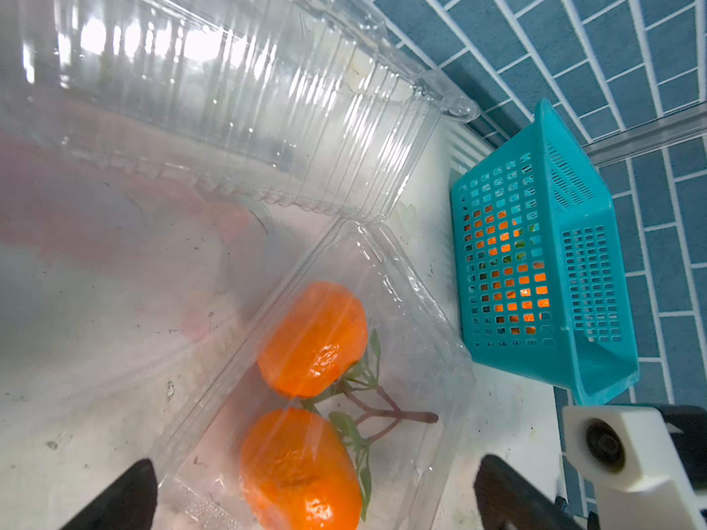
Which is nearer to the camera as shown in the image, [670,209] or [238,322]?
[238,322]

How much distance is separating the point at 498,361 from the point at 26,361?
1.158ft

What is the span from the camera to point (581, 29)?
1.259ft

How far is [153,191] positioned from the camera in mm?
160

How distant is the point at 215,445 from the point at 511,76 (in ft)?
1.618

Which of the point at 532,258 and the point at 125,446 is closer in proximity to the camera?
the point at 125,446

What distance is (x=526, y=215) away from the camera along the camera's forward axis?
1.058ft

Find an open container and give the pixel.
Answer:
(425, 367)

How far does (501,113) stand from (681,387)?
18.17 inches

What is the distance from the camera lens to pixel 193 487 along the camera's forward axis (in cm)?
15.1

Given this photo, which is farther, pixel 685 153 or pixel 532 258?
pixel 685 153

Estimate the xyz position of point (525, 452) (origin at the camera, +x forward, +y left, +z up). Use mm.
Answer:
(458, -227, -235)

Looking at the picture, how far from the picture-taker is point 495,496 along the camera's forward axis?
3.37 inches

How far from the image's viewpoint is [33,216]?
0.405ft

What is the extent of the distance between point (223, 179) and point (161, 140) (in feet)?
0.124

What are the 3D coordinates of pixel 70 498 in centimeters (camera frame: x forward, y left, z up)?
(11.8, 11.5, -8.9)

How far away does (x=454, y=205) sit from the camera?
0.395 m

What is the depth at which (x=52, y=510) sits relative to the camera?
11.3 cm
